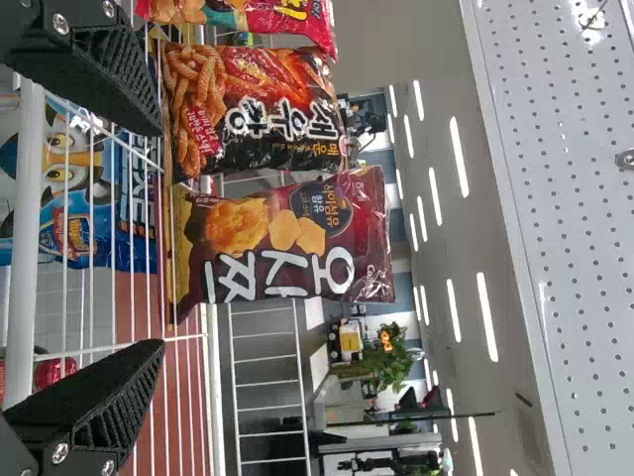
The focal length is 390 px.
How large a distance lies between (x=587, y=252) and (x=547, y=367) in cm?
13.0

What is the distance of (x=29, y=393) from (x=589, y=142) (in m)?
0.545

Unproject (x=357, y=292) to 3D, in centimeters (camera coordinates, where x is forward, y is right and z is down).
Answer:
(42.2, 3.8, 6.1)

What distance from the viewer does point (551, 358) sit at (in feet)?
1.305

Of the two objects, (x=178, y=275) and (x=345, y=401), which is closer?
(x=178, y=275)

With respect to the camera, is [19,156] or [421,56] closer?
[19,156]

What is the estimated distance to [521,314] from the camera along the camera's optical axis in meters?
0.413

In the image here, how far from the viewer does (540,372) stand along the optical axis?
0.397 m

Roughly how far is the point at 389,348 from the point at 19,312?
6.548 meters

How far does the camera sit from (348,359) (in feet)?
20.571

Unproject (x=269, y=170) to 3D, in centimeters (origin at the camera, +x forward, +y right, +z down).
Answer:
(46.2, -6.1, -7.8)

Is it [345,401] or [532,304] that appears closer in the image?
[532,304]

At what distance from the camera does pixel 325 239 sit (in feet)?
1.332

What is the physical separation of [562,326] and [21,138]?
1.591 feet

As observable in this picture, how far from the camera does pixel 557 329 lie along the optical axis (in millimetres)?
402

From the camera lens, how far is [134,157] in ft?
1.430

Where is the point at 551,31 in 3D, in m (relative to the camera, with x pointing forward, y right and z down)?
(0.463, 0.276, -0.246)

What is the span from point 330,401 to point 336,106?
5992mm

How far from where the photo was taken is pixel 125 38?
113 mm

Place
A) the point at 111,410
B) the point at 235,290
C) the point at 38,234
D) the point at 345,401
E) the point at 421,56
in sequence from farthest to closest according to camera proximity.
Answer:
the point at 345,401, the point at 421,56, the point at 235,290, the point at 38,234, the point at 111,410

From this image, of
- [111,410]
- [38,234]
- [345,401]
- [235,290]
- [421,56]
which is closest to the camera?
[111,410]

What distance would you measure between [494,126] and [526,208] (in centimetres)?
10.3

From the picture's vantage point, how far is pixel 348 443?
3.394 meters
